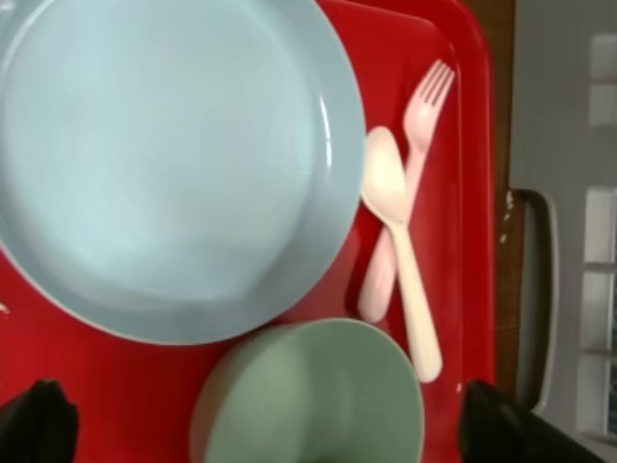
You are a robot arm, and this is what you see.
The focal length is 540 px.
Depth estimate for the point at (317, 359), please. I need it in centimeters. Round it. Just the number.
29
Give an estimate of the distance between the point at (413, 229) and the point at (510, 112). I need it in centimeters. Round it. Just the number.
12
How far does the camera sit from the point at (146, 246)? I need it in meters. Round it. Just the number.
0.24
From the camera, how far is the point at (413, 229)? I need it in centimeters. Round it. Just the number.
33
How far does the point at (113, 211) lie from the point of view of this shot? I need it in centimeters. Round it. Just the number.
23
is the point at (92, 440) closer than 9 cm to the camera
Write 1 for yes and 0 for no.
0
